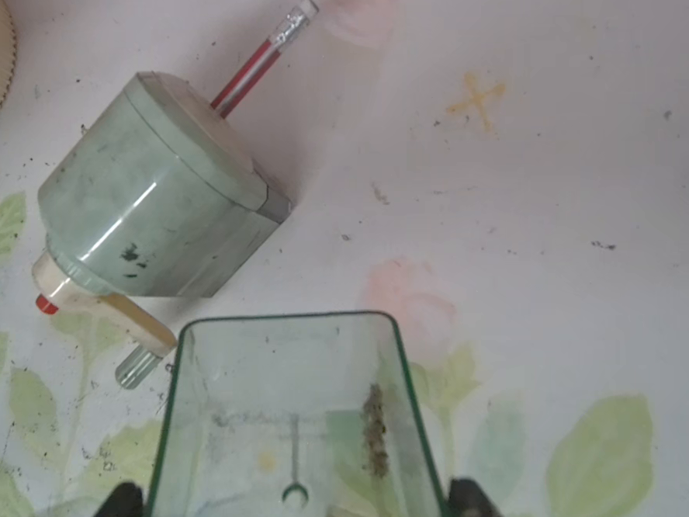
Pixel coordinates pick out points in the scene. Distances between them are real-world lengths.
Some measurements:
What's the straight distance from the spot at [21, 484] over to the spot at [110, 74]? A rough figure will do.
Approx. 20 cm.

What's the straight distance from the spot at [619, 487] over to the spot at [600, 119]? A rough figure will do.
Approx. 13 cm.

What's the straight distance from the spot at [237, 177] over to the spot at [592, 84]? A rough figure will do.
Approx. 15 cm.

Is the camera closer to the spot at [237, 177] than to the spot at [381, 1]? Answer yes or no.
Yes.

Depth to the spot at [592, 84], please. A rough figure will do.
Approx. 22 cm.

In terms of distance to the camera, which is greater: the spot at [600, 119] or the spot at [110, 74]?
The spot at [110, 74].

Out of the spot at [619, 487] and the spot at [21, 484], which is closer in?
The spot at [619, 487].

